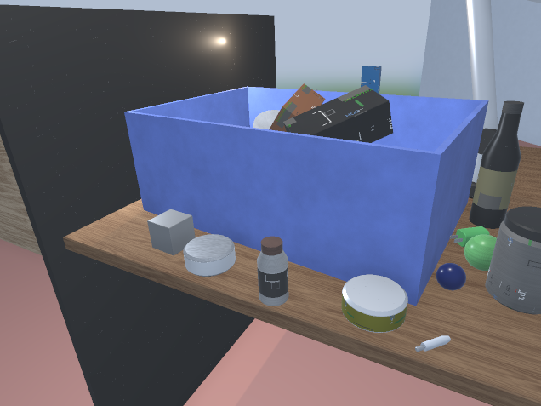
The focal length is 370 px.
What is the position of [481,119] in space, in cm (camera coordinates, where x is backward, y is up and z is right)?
(-67.9, 15.4, 38.8)

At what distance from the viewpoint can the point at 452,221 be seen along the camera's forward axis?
0.651m

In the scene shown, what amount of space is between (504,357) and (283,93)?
75.0 cm

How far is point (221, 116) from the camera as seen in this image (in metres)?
0.965

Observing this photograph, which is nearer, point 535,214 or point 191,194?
point 535,214

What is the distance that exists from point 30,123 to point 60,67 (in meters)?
0.129

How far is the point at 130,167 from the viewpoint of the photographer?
3.051ft

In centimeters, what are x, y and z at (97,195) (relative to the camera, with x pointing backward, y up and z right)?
(-85.9, 1.8, -40.4)

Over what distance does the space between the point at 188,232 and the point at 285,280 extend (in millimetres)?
239

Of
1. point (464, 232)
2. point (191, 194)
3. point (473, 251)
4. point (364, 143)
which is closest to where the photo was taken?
point (364, 143)

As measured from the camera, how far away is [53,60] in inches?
28.32

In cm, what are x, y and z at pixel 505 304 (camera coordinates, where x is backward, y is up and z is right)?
(-50.1, -13.8, 32.0)

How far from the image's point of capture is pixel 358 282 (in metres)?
0.513

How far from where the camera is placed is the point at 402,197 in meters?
0.469

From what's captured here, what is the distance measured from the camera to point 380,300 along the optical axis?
1.566 ft

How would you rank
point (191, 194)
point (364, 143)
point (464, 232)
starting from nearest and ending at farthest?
point (364, 143) < point (464, 232) < point (191, 194)

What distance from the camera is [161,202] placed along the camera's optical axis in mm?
784

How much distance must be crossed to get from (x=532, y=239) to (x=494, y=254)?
64 mm

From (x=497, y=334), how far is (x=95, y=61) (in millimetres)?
880

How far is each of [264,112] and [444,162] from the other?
0.466 meters

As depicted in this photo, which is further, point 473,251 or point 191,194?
point 191,194

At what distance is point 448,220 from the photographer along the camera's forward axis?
61.0 centimetres

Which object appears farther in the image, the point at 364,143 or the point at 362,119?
the point at 362,119
